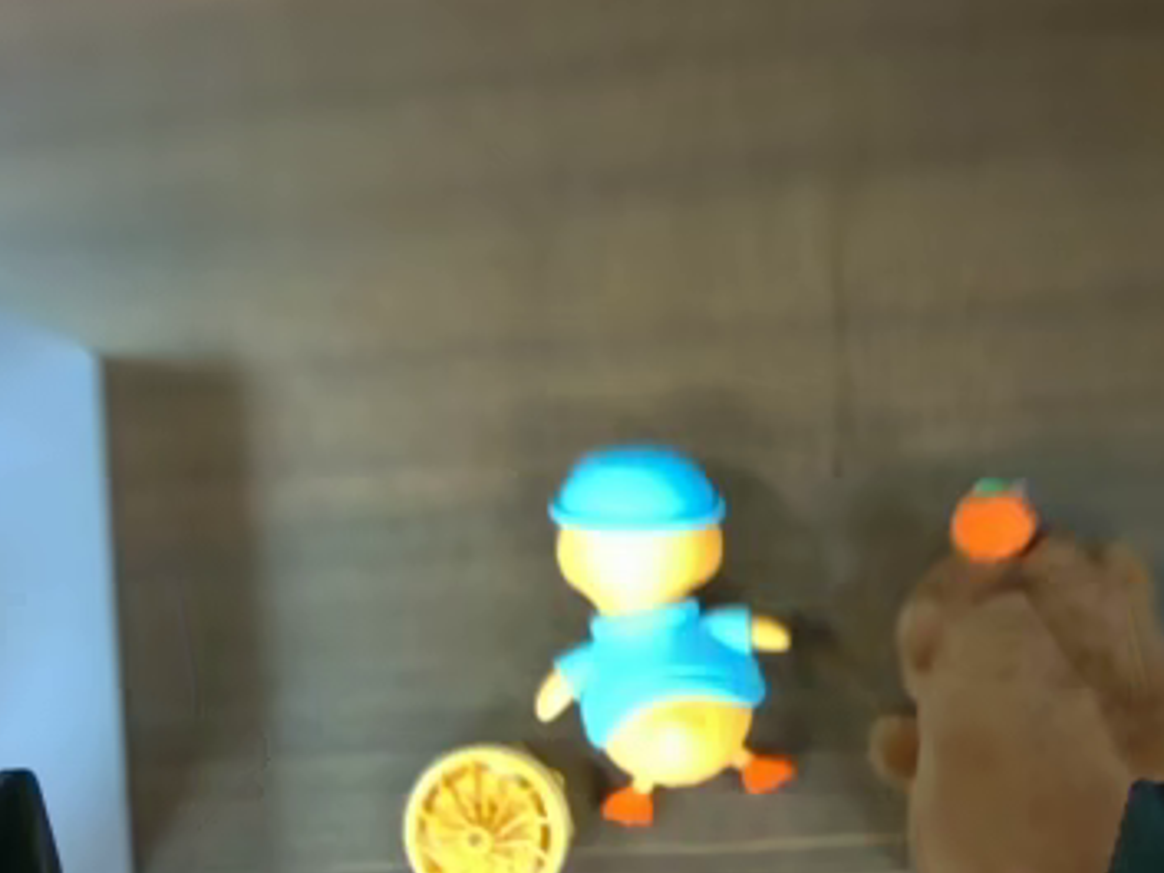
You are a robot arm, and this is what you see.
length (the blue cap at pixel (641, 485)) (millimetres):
44
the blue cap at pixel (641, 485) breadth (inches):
1
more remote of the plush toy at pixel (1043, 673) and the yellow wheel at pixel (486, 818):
yellow wheel
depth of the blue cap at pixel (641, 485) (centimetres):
32
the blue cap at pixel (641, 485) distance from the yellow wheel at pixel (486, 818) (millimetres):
114
